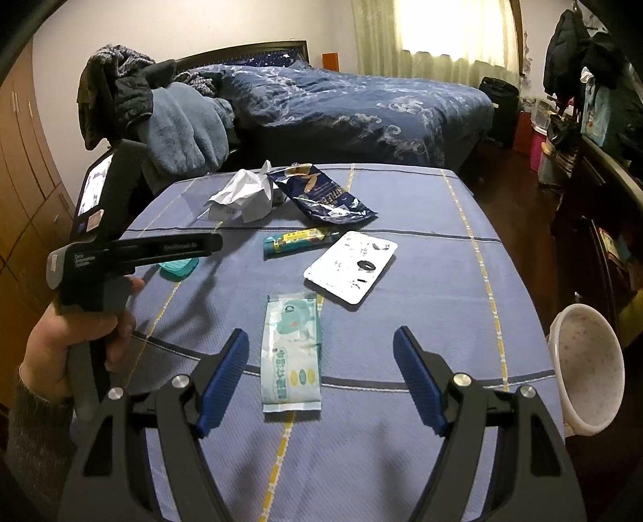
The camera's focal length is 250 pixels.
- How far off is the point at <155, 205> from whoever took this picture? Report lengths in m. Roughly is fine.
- 0.39m
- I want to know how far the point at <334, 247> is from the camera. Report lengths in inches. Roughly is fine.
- 9in
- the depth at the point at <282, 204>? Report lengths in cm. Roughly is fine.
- 32cm
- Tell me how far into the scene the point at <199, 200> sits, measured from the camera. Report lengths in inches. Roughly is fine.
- 14in
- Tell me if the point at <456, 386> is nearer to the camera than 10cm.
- yes
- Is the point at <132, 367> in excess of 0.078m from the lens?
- yes
